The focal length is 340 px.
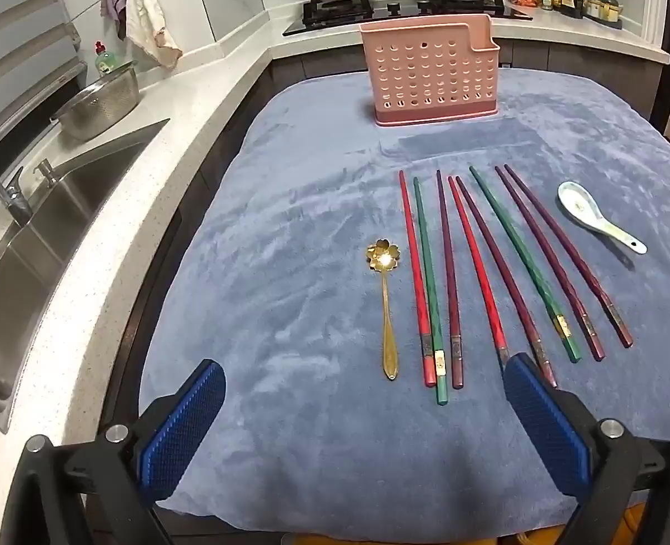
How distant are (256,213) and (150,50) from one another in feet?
2.48

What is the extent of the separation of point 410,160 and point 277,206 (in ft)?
0.54

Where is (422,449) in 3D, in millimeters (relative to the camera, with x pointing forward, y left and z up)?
(198, -55, -116)

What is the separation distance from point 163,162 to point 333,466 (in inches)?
17.13

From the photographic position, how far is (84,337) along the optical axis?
0.25m

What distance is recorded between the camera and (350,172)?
387 mm

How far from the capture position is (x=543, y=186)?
310 mm

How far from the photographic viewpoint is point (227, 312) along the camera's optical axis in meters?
0.30

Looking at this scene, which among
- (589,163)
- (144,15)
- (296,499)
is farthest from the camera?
(144,15)

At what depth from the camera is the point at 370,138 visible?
1.419 ft

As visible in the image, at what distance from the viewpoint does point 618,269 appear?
23.0 centimetres

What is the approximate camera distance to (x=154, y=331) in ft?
1.04

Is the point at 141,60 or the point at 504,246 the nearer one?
the point at 504,246

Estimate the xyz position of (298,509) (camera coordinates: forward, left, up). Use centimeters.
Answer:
(18.9, 2.8, -15.9)

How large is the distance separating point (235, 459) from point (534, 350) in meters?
0.23

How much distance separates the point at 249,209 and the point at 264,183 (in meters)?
0.05

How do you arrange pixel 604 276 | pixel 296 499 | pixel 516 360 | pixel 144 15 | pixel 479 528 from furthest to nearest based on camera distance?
pixel 144 15
pixel 604 276
pixel 296 499
pixel 479 528
pixel 516 360

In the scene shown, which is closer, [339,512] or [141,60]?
[339,512]

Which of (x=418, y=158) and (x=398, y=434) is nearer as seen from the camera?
(x=398, y=434)

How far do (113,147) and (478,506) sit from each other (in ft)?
2.60

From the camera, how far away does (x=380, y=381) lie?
0.770 ft

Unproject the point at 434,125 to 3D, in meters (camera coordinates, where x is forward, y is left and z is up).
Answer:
(0.429, -0.136, 0.203)

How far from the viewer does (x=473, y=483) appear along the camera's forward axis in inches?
6.87
